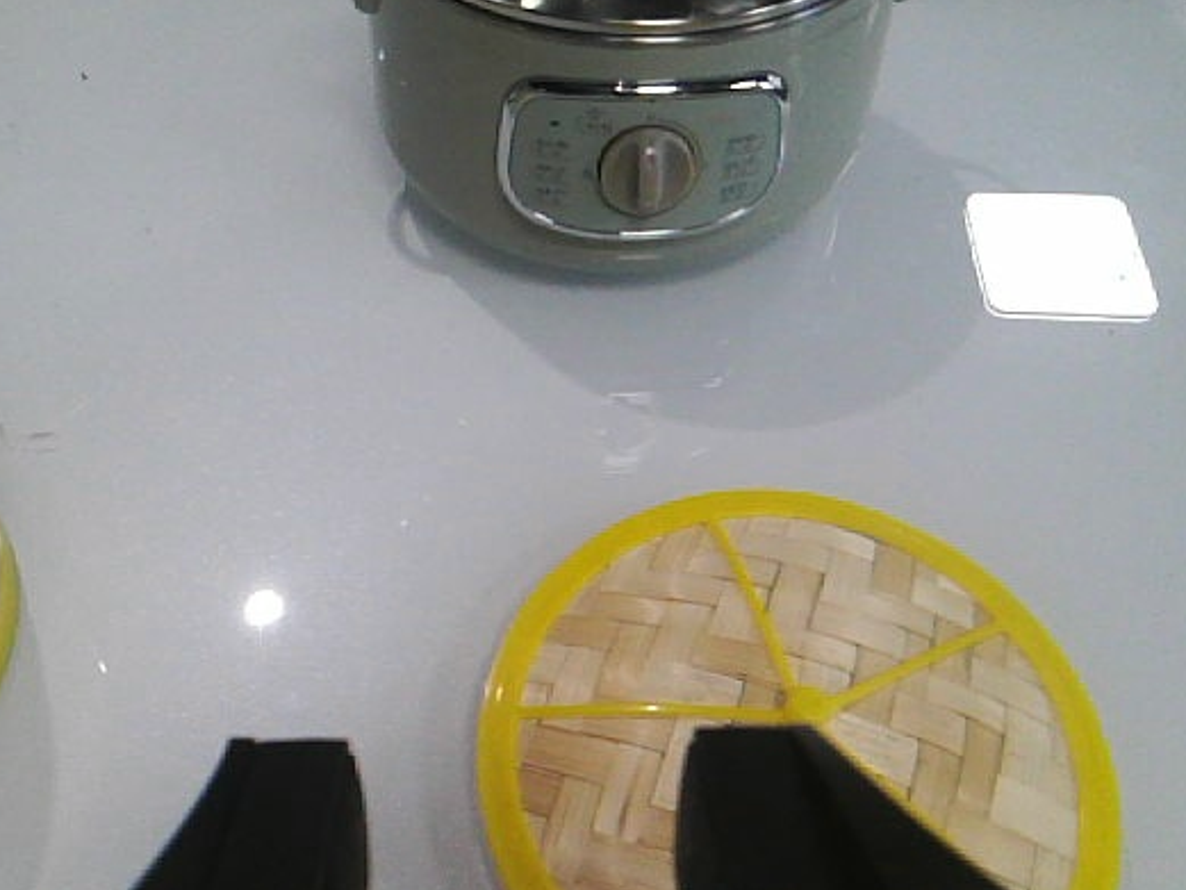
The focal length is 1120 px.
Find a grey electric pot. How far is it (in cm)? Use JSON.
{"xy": [588, 128], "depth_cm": 45.7}
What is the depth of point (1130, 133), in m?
0.61
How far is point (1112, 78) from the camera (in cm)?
64.2
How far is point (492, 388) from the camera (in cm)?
51.8
